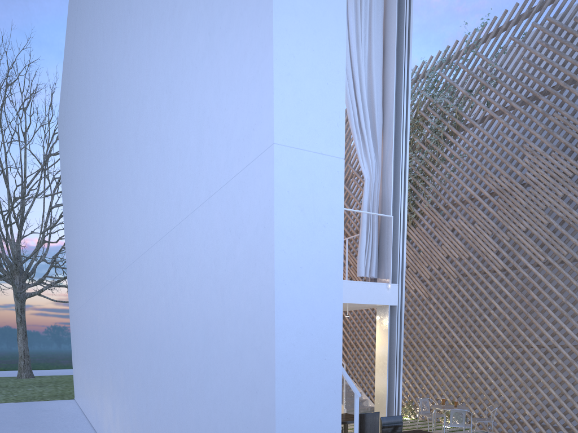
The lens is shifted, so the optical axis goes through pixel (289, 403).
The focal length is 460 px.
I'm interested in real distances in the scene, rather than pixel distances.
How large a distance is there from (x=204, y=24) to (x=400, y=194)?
2.48 metres

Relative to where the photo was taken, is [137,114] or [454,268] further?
[454,268]

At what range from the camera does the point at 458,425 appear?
4.08 meters

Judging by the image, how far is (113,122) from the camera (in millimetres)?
2825

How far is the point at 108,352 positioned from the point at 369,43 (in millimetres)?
3043

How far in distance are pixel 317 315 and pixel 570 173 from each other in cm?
424

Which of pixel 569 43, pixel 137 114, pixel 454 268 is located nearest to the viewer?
pixel 137 114

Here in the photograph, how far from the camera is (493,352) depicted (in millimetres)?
4905

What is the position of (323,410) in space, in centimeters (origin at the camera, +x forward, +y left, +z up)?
(118, -9, -2)

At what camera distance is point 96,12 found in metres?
3.14

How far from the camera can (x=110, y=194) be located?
3.09m

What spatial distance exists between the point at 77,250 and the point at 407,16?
4.23 metres

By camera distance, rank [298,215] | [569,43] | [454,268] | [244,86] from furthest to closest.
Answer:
[454,268] → [569,43] → [244,86] → [298,215]

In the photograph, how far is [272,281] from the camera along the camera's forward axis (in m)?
1.08

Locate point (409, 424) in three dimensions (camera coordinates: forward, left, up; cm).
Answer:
(537, -139, -25)

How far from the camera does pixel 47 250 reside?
13220 mm

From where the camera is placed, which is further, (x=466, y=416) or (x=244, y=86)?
(x=466, y=416)

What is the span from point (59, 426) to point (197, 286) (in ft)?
14.6

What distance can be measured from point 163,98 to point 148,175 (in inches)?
14.5

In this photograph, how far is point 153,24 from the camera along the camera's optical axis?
1.87 m

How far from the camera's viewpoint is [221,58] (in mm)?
1271

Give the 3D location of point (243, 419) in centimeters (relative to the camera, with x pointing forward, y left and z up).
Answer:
(129, 13, -5)

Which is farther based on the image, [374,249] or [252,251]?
[374,249]
